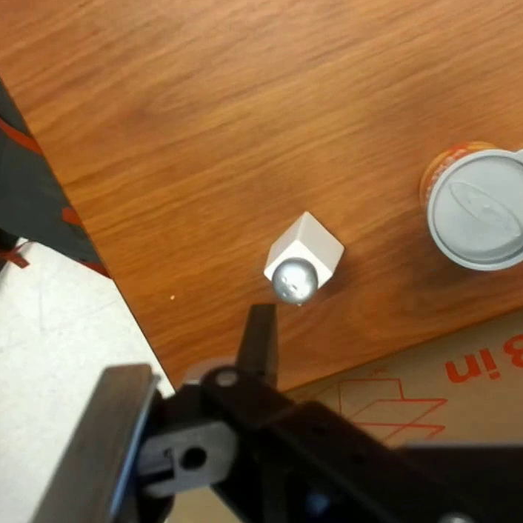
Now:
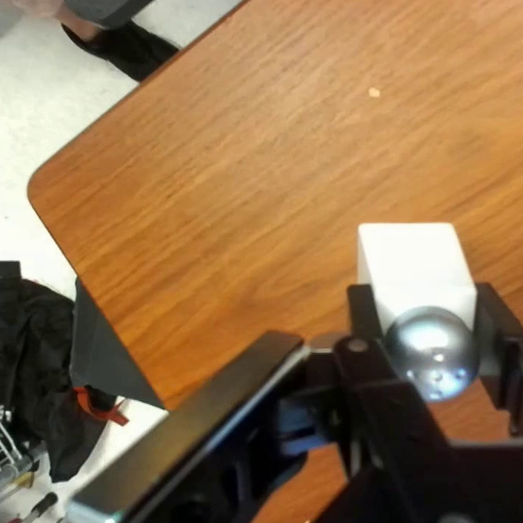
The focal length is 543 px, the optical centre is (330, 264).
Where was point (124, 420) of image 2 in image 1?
[24, 263]
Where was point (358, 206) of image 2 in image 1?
[240, 43]
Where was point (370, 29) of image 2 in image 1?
out of view
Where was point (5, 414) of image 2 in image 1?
out of view
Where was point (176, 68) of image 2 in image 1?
out of view
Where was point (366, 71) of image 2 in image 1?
out of view
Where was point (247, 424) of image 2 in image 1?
on the gripper
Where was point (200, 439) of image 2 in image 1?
on the gripper
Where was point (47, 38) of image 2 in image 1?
out of view
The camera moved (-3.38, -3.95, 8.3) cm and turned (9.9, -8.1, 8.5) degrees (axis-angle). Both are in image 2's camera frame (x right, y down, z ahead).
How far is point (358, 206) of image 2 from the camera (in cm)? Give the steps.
Same point in image 1: (240, 43)
Lens distortion: small
Corrected for the turn = (240, 43) rotated by (-9.9, 8.1, -8.5) degrees = (297, 157)
Shift in x = 297 - 358 = -61 px
Pixels from centre = 297 - 330 = -33 px
Depth = (focal length * move right - pixels from centre * move ahead) / shift = (543 * (-3.38) - (-33) * 8.3) / (-61) = (-1835.34 - (-273.9)) / (-61) = -1561.44 / (-61) = 25.6 cm
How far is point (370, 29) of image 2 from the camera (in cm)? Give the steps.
Same point in image 1: out of view, so can't triangulate
Depth by eye ≈ 24.9 cm
